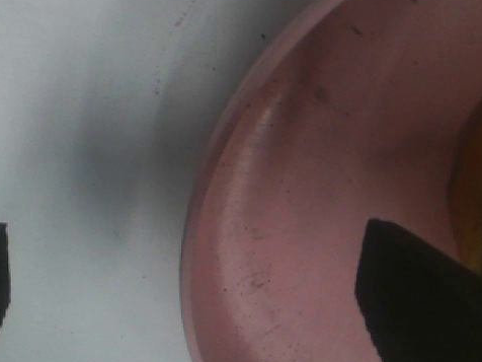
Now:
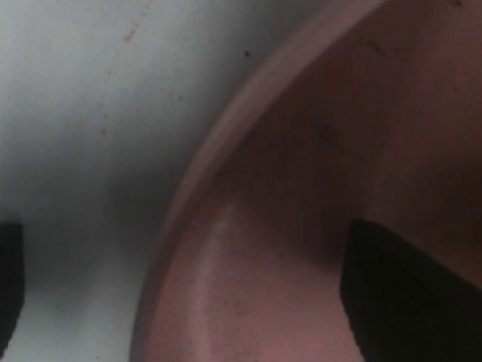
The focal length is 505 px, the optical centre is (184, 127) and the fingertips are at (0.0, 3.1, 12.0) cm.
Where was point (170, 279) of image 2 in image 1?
[205, 204]
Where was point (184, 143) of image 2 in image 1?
[215, 103]
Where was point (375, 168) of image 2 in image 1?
[362, 124]
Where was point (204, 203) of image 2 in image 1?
[231, 146]
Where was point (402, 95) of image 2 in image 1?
[380, 69]
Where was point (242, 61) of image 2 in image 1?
[259, 41]
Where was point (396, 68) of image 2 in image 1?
[374, 48]
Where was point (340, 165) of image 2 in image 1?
[335, 120]
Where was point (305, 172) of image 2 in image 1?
[308, 125]
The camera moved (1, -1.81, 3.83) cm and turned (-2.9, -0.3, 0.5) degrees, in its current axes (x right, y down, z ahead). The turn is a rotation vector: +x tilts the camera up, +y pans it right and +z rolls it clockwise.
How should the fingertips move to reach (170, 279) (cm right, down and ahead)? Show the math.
Same point in image 1: (205, 204)
Lens distortion: small
Without the rotation = (205, 204) rotated by (2.9, 0.3, -0.5) degrees = (208, 178)
Disparity in y = 178 - 279 = -101 px
Pixels from centre = 178 - 127 = 51 px
Depth = (focal length * move down - pixels from centre * move ahead) / disparity = (505 * (-1.81) - 51 * 3.83) / (-101) = (-914.05 - 195.33) / (-101) = -1109.38 / (-101) = 11.0 cm
Right of the camera = (x - centre x) * depth / focal length = (170 - 184) * 11.0 / 505 = -0.3 cm
Down from the camera = (y - centre y) * depth / focal length = (279 - 127) * 11.0 / 505 = 3.3 cm
From the fingertips = (right, down, depth) - fingertips = (-0.3, 3.3, 11.0) - (0.0, 3.1, 12.0) = (-0.3, 0.2, -1.0) cm
Is that point where the fingertips would close? yes
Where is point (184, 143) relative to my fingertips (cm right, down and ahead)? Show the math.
Same point in image 1: (215, 103)
Lens distortion: small
Without the rotation = (215, 103) rotated by (2.9, 0.3, -0.5) degrees = (217, 77)
Disparity in y = 77 - 143 = -66 px
Pixels from centre = 77 - 127 = -50 px
Depth = (focal length * move down - pixels from centre * move ahead) / disparity = (505 * (-1.81) - (-50) * 3.83) / (-66) = (-914.05 - (-191.5)) / (-66) = -722.55 / (-66) = 10.9 cm
Right of the camera = (x - centre x) * depth / focal length = (184 - 184) * 10.9 / 505 = 0.0 cm
Down from the camera = (y - centre y) * depth / focal length = (143 - 127) * 10.9 / 505 = 0.3 cm
From the fingertips = (right, down, depth) - fingertips = (0.0, 0.3, 10.9) - (0.0, 3.1, 12.0) = (0.0, -2.8, -1.1) cm
Is that point where the fingertips would close? no
